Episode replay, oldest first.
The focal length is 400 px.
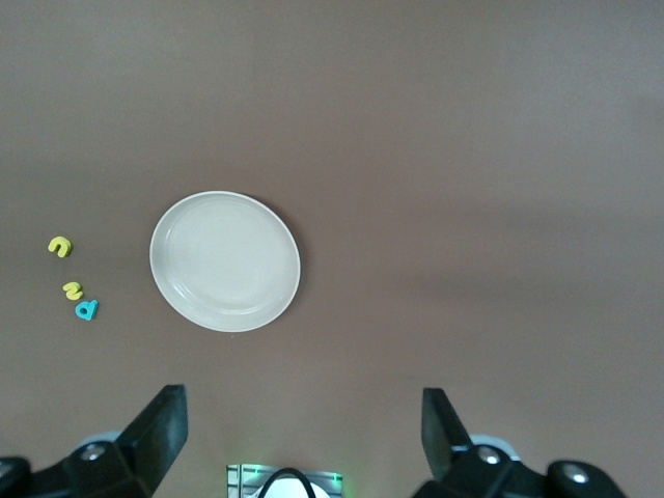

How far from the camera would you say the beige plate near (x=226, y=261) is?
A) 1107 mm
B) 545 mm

B

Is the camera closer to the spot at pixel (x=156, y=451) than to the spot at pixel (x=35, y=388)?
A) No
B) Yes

B

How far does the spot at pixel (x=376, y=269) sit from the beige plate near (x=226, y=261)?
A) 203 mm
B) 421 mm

A

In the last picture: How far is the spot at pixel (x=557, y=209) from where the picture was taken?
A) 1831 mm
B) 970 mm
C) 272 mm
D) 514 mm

D

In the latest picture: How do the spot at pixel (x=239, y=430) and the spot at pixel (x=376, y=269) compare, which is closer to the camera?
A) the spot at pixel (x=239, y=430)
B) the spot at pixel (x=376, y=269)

B

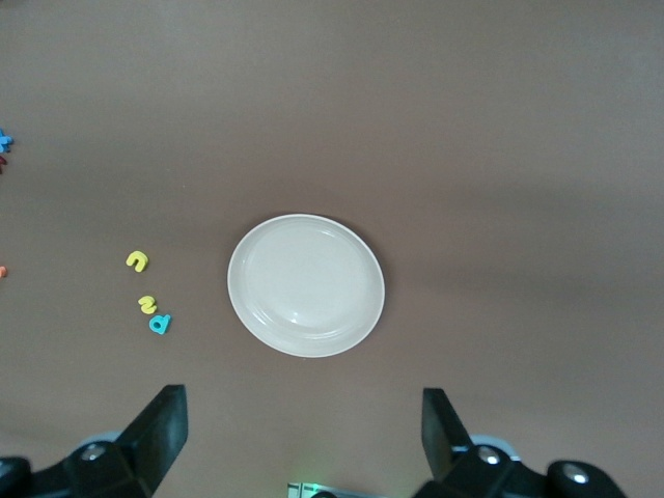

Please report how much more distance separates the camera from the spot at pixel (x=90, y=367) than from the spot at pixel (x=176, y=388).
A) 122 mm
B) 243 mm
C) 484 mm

C

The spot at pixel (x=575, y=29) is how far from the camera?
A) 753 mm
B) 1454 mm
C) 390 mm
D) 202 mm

C

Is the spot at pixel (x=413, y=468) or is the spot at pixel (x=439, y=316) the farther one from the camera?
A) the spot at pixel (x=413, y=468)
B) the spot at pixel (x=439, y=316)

A

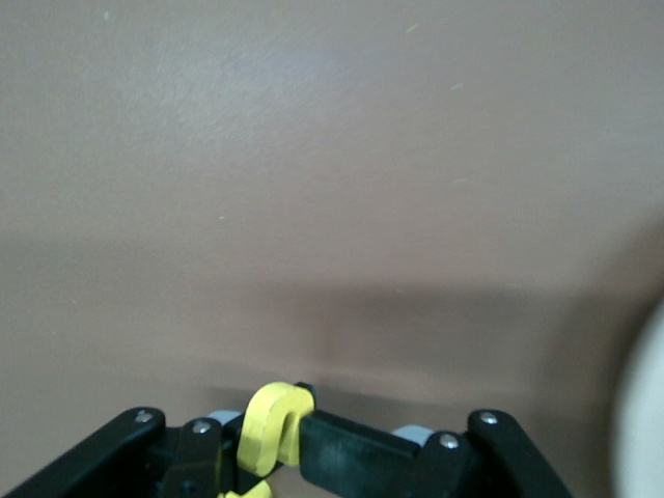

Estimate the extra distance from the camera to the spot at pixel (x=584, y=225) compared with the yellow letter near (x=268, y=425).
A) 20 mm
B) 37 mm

B

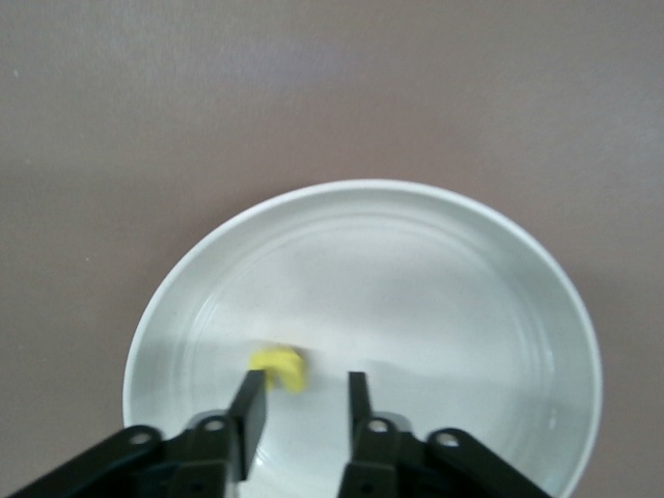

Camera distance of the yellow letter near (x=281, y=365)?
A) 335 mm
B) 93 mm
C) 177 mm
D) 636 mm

C

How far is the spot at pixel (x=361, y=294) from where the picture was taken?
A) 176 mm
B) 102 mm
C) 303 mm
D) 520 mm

A

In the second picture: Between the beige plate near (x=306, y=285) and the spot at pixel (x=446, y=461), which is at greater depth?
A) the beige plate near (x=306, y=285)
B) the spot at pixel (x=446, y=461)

A

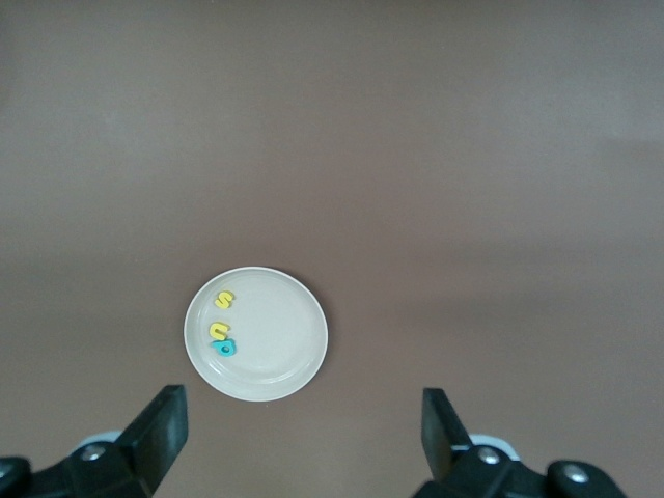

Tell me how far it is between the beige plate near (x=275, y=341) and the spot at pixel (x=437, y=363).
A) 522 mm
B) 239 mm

B

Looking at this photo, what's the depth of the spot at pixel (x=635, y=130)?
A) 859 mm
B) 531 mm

B

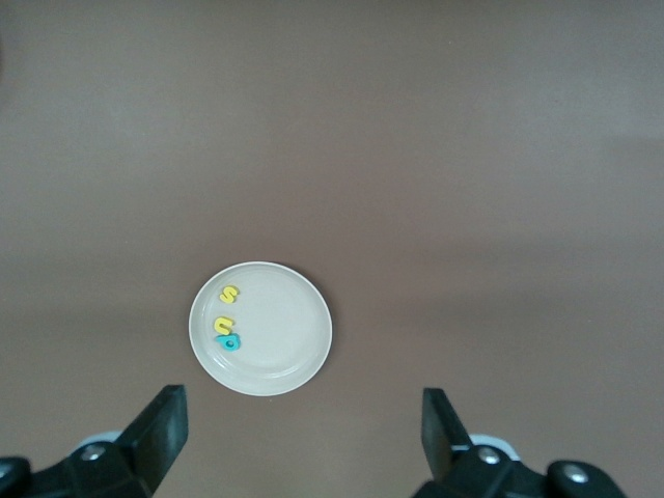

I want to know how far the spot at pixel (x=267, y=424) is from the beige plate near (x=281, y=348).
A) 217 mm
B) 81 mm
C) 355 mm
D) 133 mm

D

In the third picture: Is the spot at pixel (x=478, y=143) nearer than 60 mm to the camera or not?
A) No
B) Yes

A

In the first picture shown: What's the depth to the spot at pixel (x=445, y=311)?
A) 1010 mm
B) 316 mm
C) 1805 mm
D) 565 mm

D

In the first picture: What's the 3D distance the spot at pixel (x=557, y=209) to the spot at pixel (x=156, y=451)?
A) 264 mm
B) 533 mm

B

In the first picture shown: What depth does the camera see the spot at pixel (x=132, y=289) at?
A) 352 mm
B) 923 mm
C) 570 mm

C

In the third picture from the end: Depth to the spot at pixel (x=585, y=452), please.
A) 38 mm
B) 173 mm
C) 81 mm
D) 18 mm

B

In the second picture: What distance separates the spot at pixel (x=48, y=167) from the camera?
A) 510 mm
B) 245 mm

A

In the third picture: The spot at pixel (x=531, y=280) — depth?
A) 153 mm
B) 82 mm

A

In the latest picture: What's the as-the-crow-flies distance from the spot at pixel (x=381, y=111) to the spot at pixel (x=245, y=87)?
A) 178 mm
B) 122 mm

A

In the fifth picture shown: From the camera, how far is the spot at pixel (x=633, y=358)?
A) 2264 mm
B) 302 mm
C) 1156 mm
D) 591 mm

D

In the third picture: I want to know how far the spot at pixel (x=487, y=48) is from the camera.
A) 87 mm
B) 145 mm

B

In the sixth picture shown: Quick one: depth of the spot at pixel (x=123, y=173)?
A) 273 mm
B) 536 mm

B

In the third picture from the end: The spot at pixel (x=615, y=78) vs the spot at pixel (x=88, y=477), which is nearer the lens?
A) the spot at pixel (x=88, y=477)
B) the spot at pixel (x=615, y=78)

A

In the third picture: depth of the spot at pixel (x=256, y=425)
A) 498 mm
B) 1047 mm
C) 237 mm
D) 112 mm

D

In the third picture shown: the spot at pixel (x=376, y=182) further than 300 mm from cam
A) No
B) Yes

A

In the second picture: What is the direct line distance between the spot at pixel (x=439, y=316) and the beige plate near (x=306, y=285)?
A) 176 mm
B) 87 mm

A

